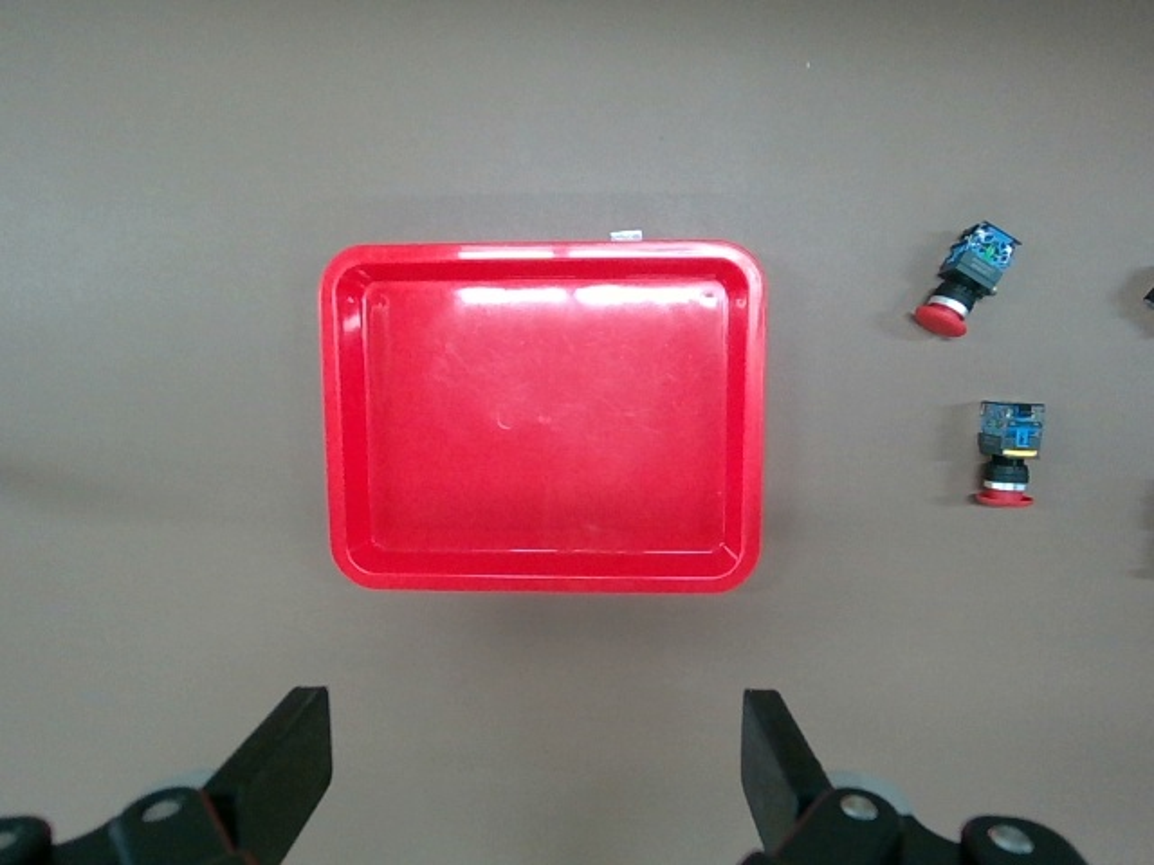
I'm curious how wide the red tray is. approximately 13.0 inches
